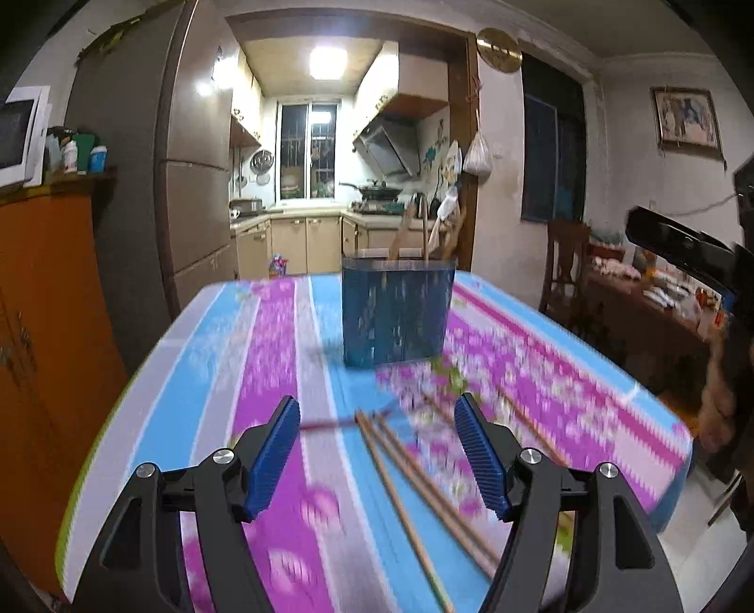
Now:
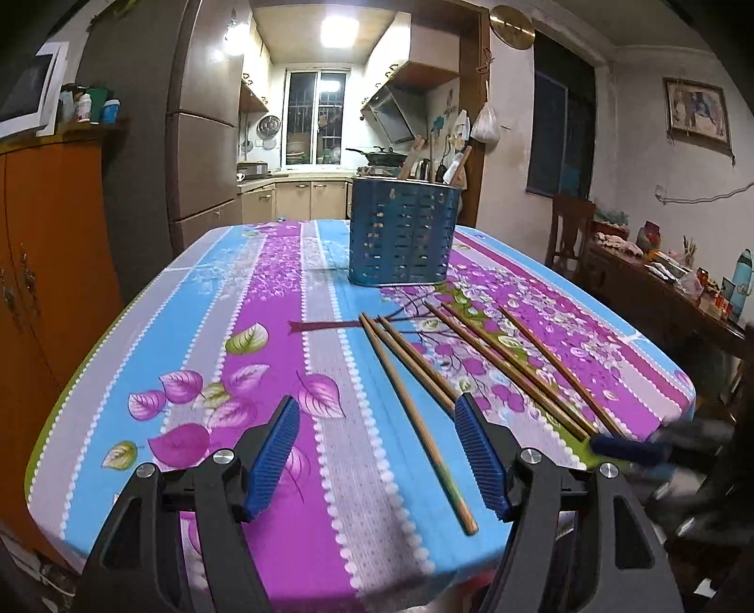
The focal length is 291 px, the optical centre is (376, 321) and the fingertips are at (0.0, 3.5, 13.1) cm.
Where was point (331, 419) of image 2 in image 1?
[332, 533]
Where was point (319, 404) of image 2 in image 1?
[320, 515]
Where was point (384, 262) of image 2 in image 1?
[379, 343]
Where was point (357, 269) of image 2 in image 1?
[352, 347]
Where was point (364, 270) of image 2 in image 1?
[358, 351]
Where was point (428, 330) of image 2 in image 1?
[423, 424]
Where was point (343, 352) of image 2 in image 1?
[340, 458]
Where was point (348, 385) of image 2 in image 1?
[346, 495]
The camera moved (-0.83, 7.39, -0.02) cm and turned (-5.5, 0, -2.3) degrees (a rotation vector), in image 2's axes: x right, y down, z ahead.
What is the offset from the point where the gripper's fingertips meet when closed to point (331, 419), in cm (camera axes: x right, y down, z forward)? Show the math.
In image 1: (332, 533)
Lens distortion: too large to triangulate
Estimated depth ≈ 19.0 cm
Right of the camera ≈ -3.0 cm
Down from the camera ≈ 6.7 cm
Offset = (right, down, depth) − fingertips = (-3.0, 6.7, 19.0) − (0.0, 3.5, 13.1) = (-3.0, 3.2, 5.9) cm
Would closing now pinch that exact spot? no
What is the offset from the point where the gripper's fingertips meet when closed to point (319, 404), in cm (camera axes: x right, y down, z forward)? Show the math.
In image 1: (320, 515)
Lens distortion: too large to triangulate
Estimated depth ≈ 20.2 cm
Right of the camera ≈ -4.1 cm
Down from the camera ≈ 6.0 cm
Offset = (right, down, depth) − fingertips = (-4.1, 6.0, 20.2) − (0.0, 3.5, 13.1) = (-4.1, 2.5, 7.1) cm
Would closing now pinch that exact spot? no
